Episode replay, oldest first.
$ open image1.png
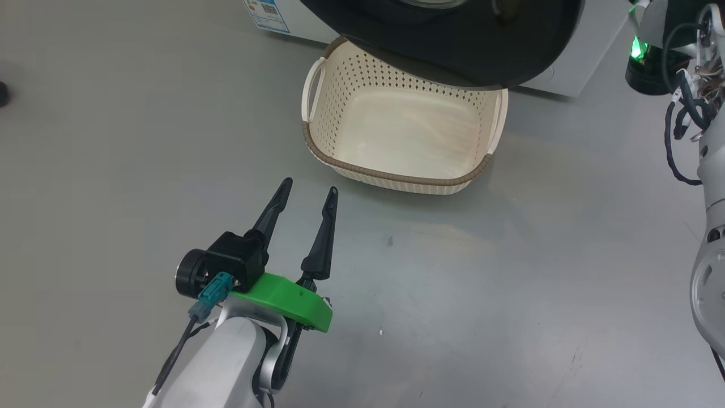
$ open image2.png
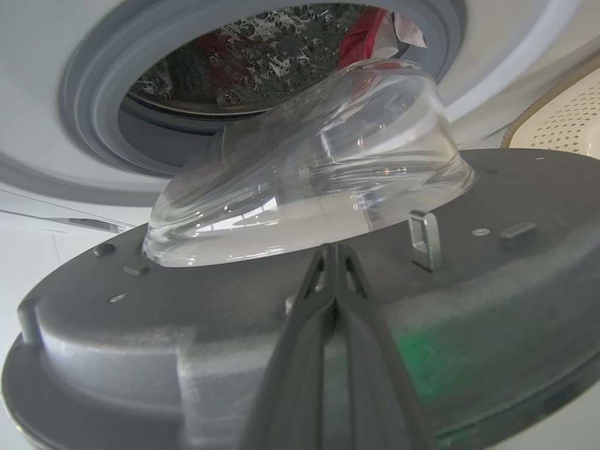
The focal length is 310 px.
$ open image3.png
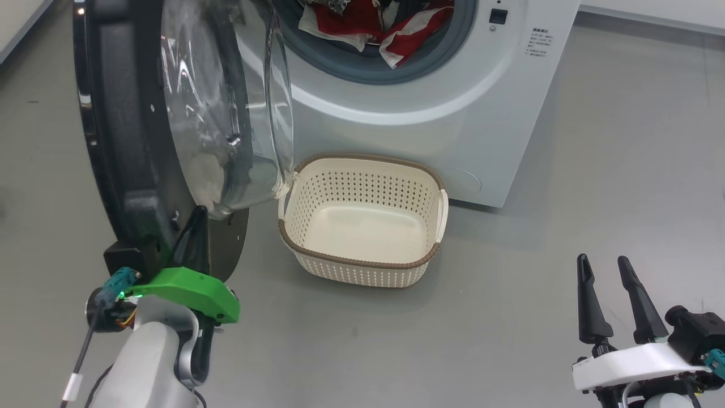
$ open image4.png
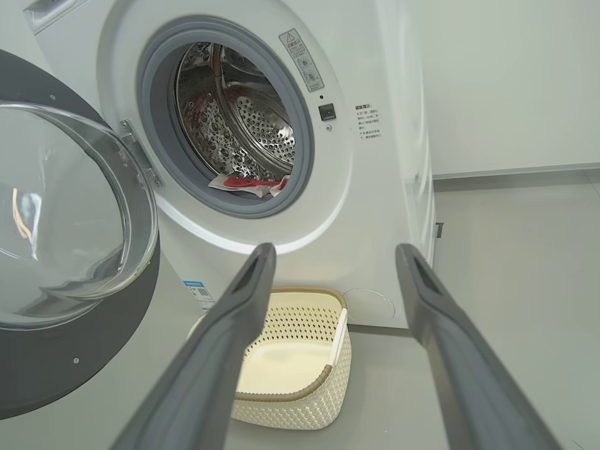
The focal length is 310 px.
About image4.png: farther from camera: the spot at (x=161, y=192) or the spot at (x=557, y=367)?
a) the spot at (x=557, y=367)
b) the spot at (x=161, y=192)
b
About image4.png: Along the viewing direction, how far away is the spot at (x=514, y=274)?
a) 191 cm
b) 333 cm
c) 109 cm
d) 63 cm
d
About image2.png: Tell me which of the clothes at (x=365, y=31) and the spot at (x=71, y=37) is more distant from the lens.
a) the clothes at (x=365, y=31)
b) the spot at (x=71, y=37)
a
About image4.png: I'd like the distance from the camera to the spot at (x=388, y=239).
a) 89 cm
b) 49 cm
b
